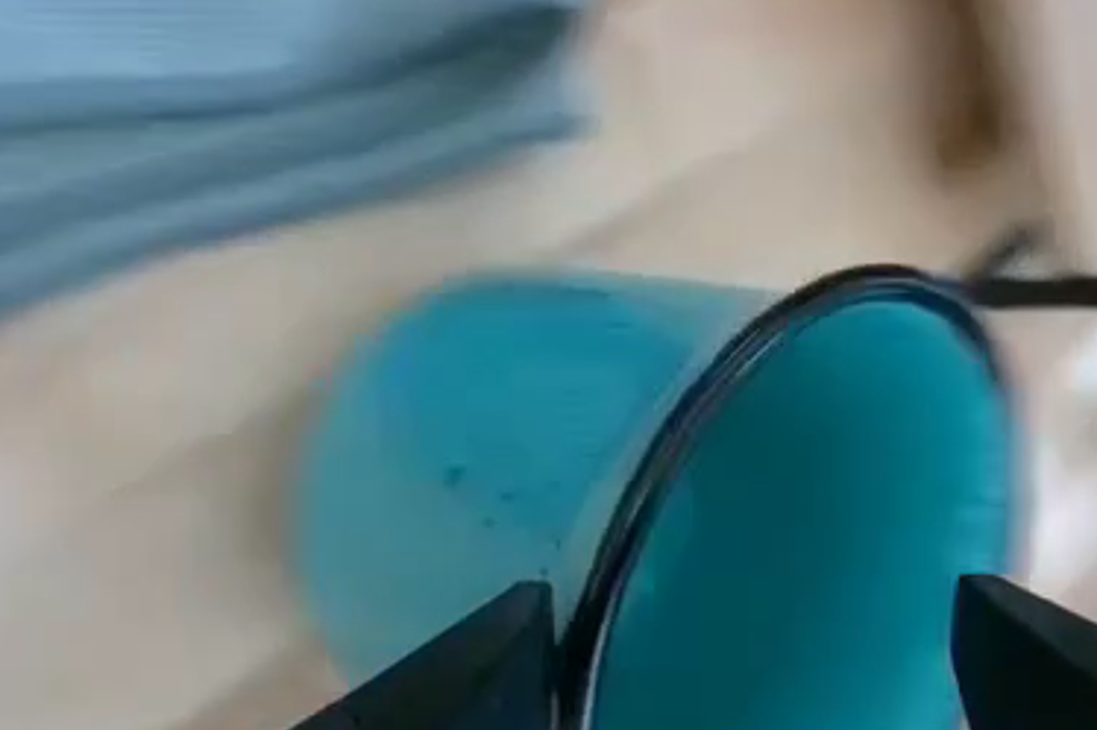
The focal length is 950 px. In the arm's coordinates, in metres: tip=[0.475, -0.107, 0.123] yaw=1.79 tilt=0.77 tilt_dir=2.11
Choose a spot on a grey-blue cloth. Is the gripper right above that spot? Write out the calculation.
Grey-blue cloth: at (45, 98)
Going straight down, the gripper lands at: (333, 497)
Offset right in the image: about -0.049 m
Offset up in the image: about 0.070 m
Image right, in the arm's axes = (cos(yaw), sin(yaw)) = (cos(1.79), sin(1.79)) = (-0.217, 0.976)
Image up, in the arm's axes = (-sin(yaw), cos(yaw)) = (-0.976, -0.217)
Move = offset right * image right + offset up * image up = -0.049 * (-0.217, 0.976) + 0.070 * (-0.976, -0.217) = (-0.058, -0.063) m
Goal = tip + move = (0.475, -0.107) + (-0.058, -0.063) = (0.417, -0.170) m
Distance to move = sqrt((-0.058)^2 + (-0.063)^2) = 0.086 m
Lined up (within 0.02 m)? 0.086 >= 0.02, so no
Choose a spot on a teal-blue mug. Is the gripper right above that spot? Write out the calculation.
Teal-blue mug: at (743, 708)
Going straight down, the gripper lands at: (333, 497)
Offset right in the image: about 0.043 m
Offset up in the image: about -0.034 m
Image right, in the arm's axes = (cos(yaw), sin(yaw)) = (cos(1.79), sin(1.79)) = (-0.217, 0.976)
Image up, in the arm's axes = (-sin(yaw), cos(yaw)) = (-0.976, -0.217)
Move = offset right * image right + offset up * image up = 0.043 * (-0.217, 0.976) + (-0.034) * (-0.976, -0.217) = (0.024, 0.049) m
Goal = tip + move = (0.475, -0.107) + (0.024, 0.049) = (0.499, -0.058) m
Distance to move = sqrt(0.024^2 + 0.049^2) = 0.055 m
Lined up (within 0.02 m)? 0.055 >= 0.02, so no
